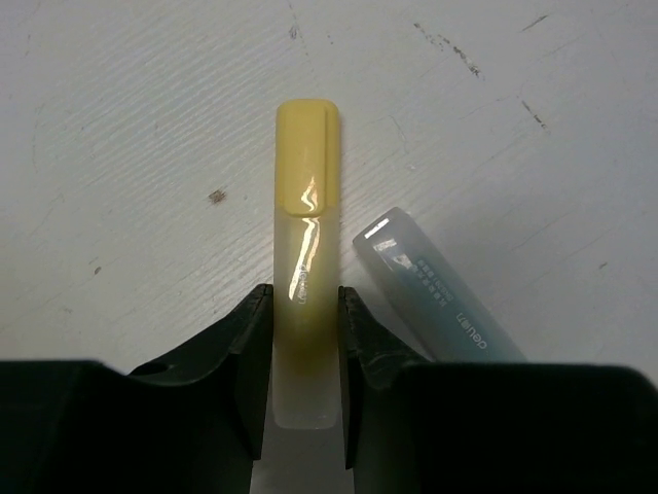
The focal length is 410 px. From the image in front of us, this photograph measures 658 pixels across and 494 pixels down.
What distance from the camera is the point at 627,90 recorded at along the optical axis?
153 mm

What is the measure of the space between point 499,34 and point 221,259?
0.459 ft

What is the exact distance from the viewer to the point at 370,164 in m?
0.15

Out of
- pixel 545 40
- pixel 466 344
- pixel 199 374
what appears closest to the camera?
pixel 199 374

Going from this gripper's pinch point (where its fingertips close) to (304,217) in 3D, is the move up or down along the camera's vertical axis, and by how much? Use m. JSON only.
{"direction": "up", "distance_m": 0.028}

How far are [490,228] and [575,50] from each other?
0.08 m

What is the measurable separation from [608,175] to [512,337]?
0.233 feet

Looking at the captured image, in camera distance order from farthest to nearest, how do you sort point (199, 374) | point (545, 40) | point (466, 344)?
point (545, 40) → point (466, 344) → point (199, 374)

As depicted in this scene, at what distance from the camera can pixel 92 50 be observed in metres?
0.17

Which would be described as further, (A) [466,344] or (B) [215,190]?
(B) [215,190]

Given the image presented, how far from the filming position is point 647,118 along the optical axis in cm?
15.1

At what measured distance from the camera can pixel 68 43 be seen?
0.544 ft

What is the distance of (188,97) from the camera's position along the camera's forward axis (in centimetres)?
16.1

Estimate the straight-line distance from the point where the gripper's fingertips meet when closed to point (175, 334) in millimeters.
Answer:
53

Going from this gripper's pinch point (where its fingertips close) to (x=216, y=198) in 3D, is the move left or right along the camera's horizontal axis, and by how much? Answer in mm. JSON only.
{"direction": "left", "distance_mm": 35}

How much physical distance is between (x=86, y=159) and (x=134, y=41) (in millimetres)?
52

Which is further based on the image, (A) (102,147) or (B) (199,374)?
(A) (102,147)

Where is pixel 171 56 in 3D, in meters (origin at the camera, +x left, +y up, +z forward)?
(0.061, 0.079, 0.163)

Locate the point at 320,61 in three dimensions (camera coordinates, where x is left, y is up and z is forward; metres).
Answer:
(0.000, 0.075, 0.160)

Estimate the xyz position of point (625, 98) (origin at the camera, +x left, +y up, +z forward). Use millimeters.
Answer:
(-116, 58, 152)

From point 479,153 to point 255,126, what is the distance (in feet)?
0.29

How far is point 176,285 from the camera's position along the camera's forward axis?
6.10 inches

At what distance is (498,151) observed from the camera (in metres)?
0.15

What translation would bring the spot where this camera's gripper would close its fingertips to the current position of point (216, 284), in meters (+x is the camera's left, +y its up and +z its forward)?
(0.035, 0.004, 0.005)

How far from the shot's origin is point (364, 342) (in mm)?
92

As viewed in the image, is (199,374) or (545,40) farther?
(545,40)

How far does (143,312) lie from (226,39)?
114 millimetres
